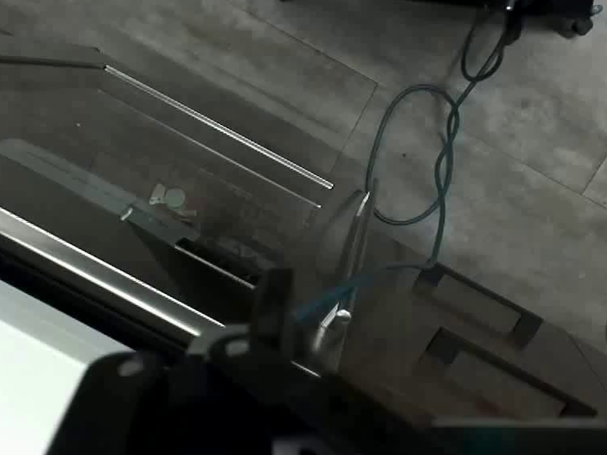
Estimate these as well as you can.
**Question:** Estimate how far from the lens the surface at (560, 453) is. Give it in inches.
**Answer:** 3.4 in

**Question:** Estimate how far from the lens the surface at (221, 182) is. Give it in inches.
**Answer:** 28.9 in

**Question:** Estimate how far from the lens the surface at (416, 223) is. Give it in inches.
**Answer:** 46.7 in

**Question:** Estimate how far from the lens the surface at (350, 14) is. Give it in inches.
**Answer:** 43.9 in

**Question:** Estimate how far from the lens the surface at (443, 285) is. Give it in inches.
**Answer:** 40.4 in

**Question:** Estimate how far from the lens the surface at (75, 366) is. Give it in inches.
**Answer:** 15.3 in

